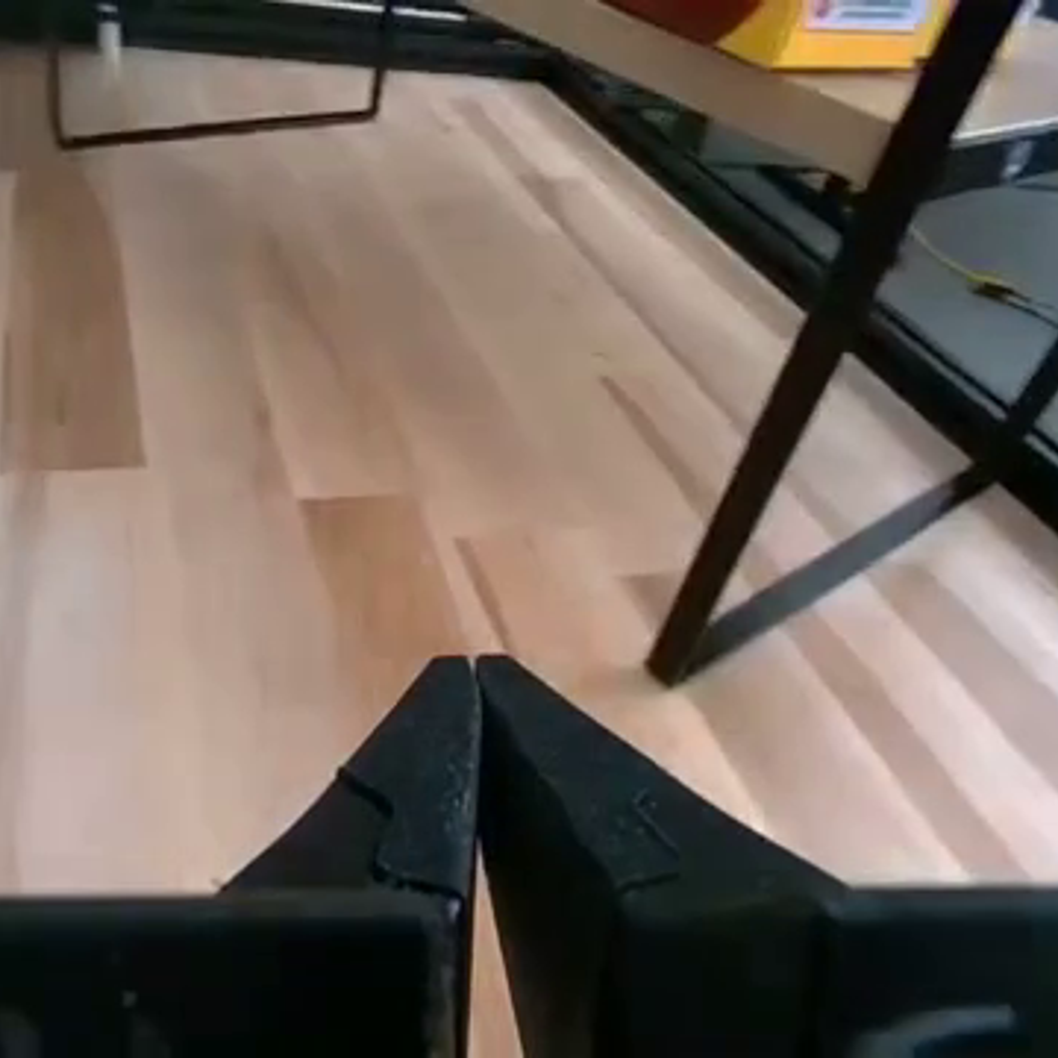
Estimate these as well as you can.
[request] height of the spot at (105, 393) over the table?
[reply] Its height is 0.0 cm.
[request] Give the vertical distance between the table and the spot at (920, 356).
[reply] It's 2.0 cm up.
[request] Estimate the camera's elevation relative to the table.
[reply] It's 18.8 cm up.
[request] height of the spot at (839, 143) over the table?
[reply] Its height is 14.1 cm.
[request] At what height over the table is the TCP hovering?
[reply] The drop is 10.6 cm.
